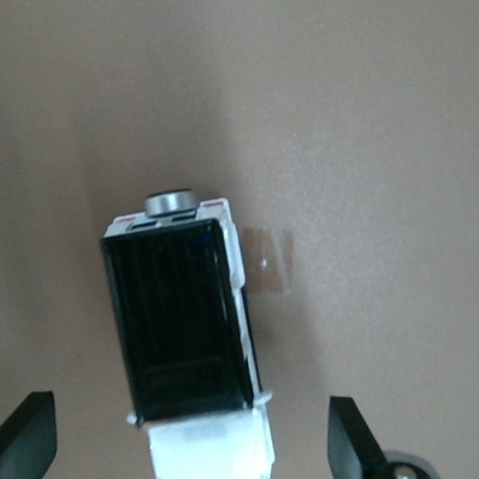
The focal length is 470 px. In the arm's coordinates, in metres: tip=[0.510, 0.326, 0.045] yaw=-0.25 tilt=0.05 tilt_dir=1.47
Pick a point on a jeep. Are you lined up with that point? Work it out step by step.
Jeep: at (187, 343)
Going straight down, the gripper lands at: (197, 401)
Error right in the picture ≈ -0.004 m
Error up in the picture ≈ 0.022 m
Picture right, in the arm's axes = (cos(yaw), sin(yaw)) = (cos(-0.25), sin(-0.25)) = (0.969, -0.247)
Picture up, in the arm's axes = (-sin(yaw), cos(yaw)) = (0.247, 0.969)
Move = error right × picture right + error up × picture up = -0.004 × (0.969, -0.247) + 0.022 × (0.247, 0.969) = (0.002, 0.022) m
New position = tip + move = (0.510, 0.326) + (0.002, 0.022) = (0.512, 0.348) m
Distance to move = √(0.002² + 0.022²) = 0.022 m
Lined up (within 0.02 m)? 0.022 ≥ 0.02, so no
